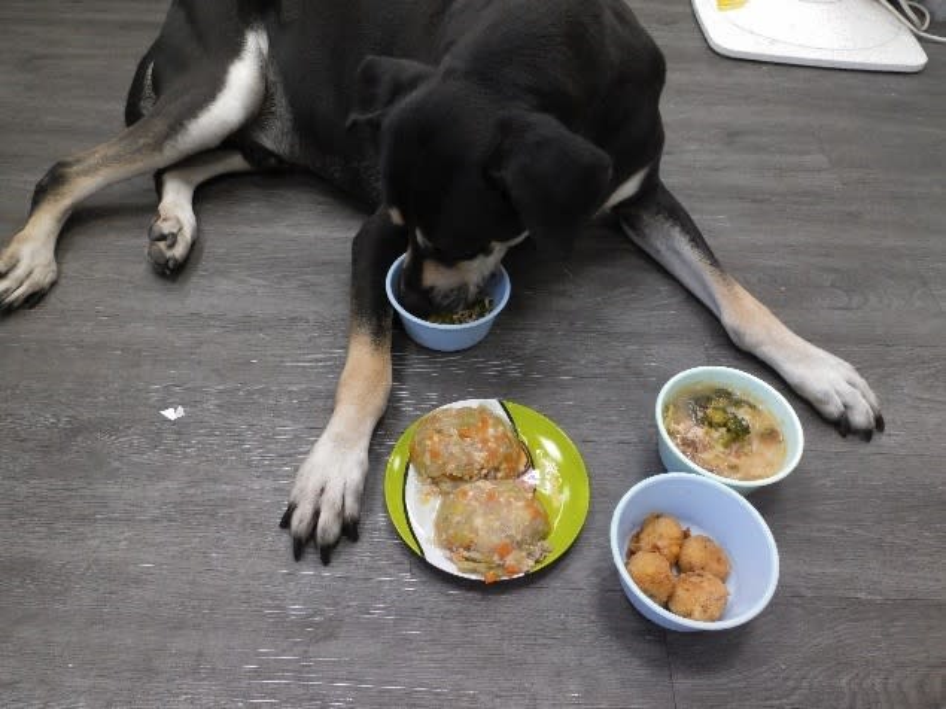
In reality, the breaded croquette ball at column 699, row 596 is 41 millimetres wide.
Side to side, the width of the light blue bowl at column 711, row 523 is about 134 millimetres.
